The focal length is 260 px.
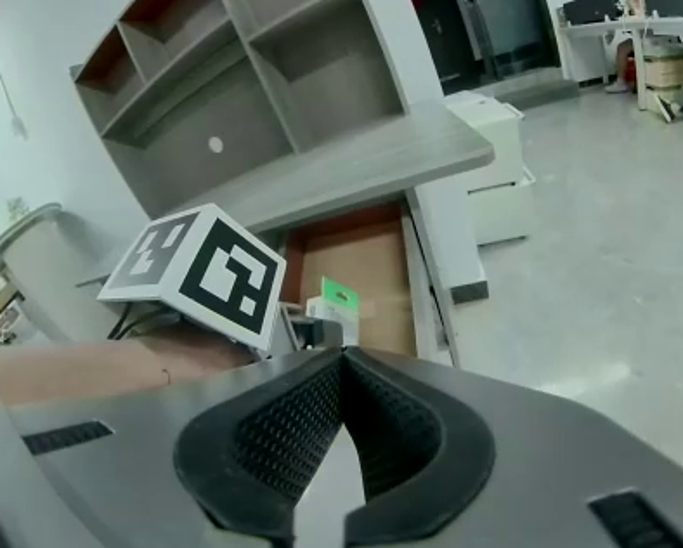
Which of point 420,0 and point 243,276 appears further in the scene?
point 420,0

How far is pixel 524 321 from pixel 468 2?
318.8 centimetres

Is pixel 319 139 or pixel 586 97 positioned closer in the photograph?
pixel 319 139

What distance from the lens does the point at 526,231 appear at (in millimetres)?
964

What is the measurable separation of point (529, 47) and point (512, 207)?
2.736 meters

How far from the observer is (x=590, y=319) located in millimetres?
651

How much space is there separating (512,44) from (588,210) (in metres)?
2.503

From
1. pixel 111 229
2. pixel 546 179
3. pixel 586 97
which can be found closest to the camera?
pixel 111 229

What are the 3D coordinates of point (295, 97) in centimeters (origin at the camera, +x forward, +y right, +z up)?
(55.4, -12.1, 43.3)

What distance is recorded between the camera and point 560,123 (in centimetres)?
152.4

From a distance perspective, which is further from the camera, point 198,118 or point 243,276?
point 198,118

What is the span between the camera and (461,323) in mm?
877

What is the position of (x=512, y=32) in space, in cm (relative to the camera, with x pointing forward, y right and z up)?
(174.1, 188.4, 252.4)

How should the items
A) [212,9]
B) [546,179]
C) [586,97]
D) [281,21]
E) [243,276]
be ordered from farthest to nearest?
[586,97] → [546,179] → [212,9] → [281,21] → [243,276]

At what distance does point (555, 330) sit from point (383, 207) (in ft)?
2.465

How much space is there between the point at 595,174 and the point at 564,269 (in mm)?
784

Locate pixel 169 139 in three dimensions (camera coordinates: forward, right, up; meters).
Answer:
(0.691, -0.570, 0.408)

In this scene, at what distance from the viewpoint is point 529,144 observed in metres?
1.505

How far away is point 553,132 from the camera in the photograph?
1.483 meters

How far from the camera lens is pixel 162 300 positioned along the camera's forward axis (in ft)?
0.357

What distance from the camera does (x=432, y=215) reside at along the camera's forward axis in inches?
28.95

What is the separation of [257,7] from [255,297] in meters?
0.690

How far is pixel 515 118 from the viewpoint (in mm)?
677
